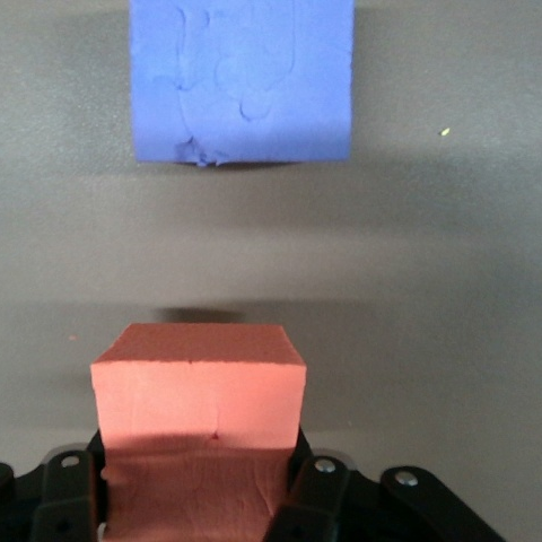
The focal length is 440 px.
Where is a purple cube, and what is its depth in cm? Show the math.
Location: (241, 80)
Endpoints: (131, 82), (351, 82)
Apparent size = 351 − 131 = 220 px
Real size ≈ 6.0 cm
Distance = focal length × real size ÷ apparent size = 440 × 6.0 ÷ 220 = 12.0 cm
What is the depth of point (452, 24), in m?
0.165
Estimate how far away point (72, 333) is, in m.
0.202
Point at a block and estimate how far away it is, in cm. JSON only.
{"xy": [198, 419], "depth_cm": 12.2}
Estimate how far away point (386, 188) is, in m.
0.181
